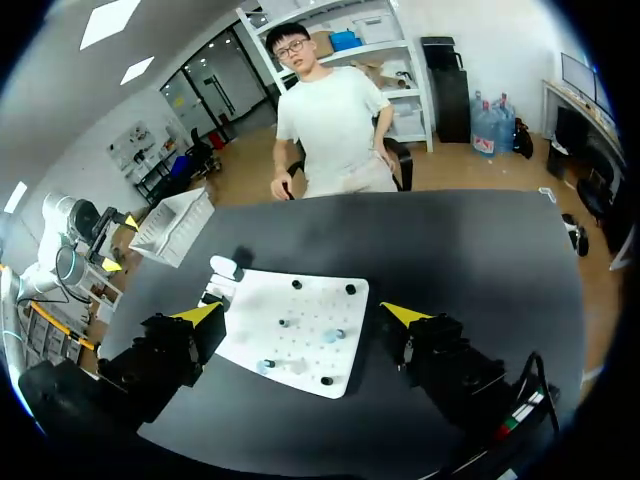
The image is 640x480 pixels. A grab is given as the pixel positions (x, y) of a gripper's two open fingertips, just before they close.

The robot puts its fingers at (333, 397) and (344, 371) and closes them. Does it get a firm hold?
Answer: No

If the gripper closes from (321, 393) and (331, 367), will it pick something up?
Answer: Yes

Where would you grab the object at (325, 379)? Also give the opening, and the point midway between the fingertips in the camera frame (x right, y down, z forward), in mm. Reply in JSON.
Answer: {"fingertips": [[322, 393], [333, 369]], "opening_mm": 33, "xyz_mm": [22, 170, 199]}

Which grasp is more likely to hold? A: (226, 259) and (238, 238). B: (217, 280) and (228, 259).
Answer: B

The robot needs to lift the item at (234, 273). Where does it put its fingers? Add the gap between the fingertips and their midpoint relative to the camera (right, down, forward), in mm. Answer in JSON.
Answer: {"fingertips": [[221, 283], [236, 259]], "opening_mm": 54, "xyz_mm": [-146, 71, 368]}

